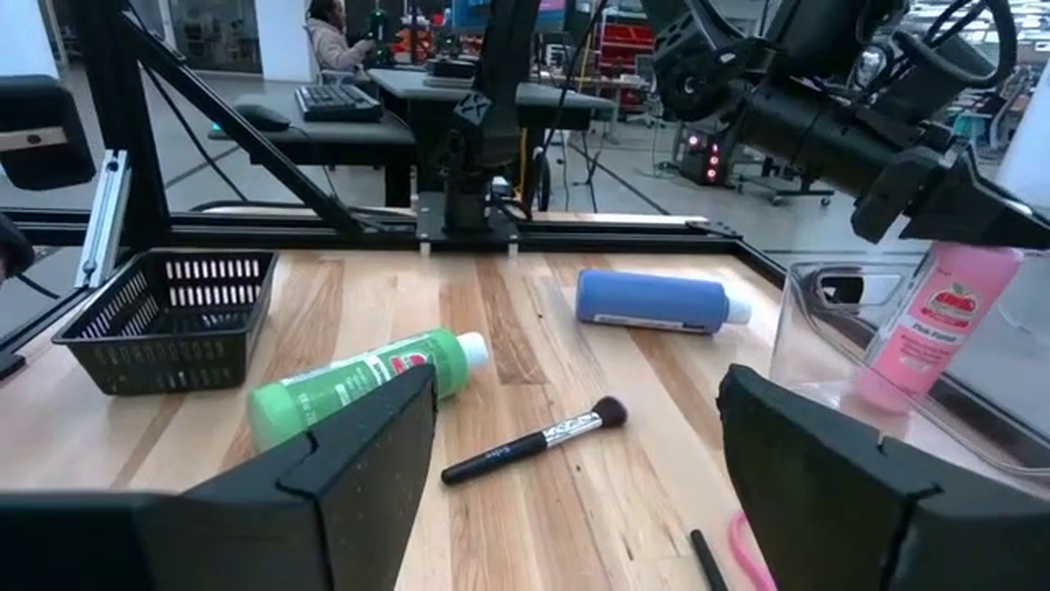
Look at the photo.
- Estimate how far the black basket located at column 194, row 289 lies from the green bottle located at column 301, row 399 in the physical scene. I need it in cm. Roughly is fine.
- 24cm.
